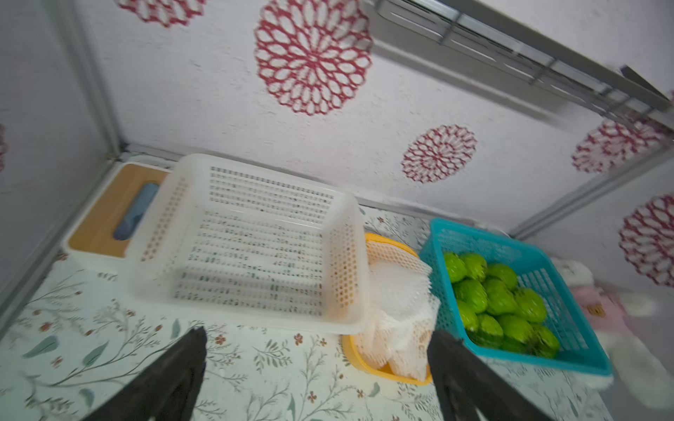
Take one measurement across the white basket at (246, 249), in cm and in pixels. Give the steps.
Physical size ≈ 35.1 cm
Edge pixels: (140, 223), (368, 275)
Apparent size = sqrt((368 - 140)^2 + (275 - 223)^2) = 234 px
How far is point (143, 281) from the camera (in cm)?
32.0
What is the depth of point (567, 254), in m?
0.688
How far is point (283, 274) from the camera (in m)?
0.459
